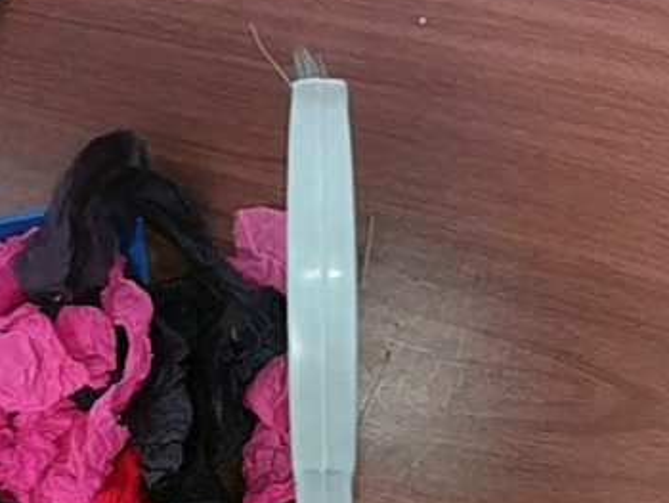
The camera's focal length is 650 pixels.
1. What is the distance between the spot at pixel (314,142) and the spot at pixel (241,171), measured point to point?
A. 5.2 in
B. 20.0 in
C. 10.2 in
A
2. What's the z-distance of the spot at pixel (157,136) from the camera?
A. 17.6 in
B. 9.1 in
B
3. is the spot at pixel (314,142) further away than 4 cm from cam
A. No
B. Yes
B
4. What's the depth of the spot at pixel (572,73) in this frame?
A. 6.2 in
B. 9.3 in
B
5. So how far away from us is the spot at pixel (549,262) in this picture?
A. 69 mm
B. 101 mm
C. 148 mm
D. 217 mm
D
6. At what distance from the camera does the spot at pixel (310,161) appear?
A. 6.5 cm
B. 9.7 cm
B
